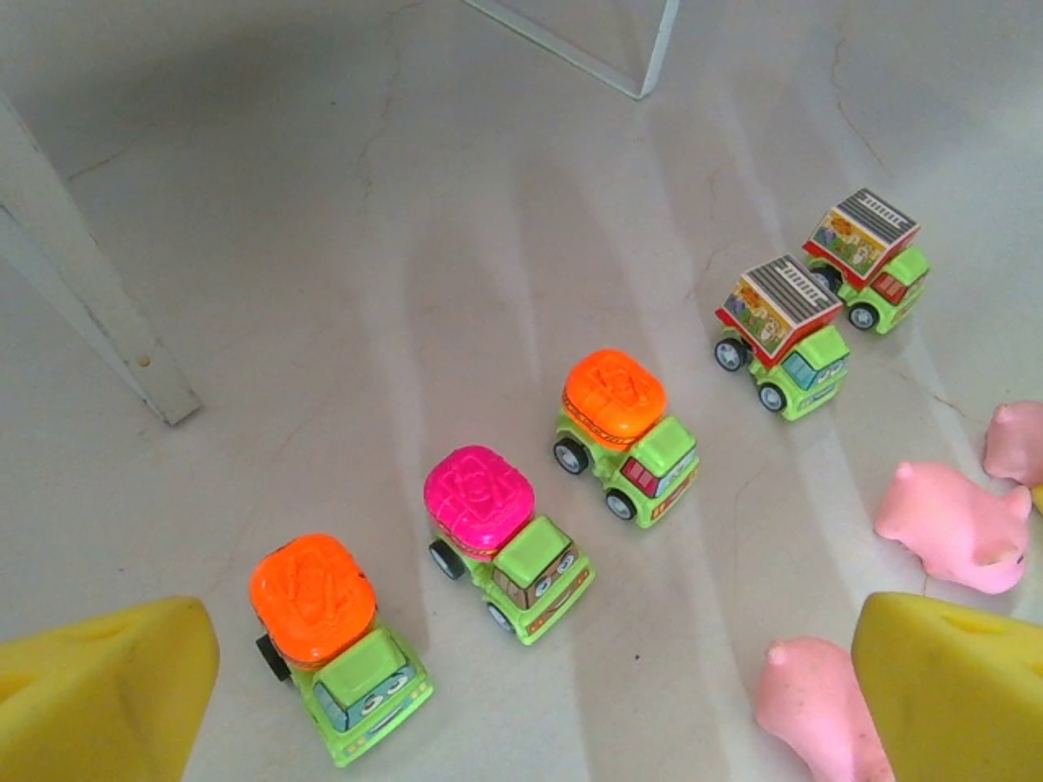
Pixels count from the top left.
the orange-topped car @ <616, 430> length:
5 centimetres.
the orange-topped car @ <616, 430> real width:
3 centimetres.
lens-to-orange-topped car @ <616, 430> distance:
19 centimetres.
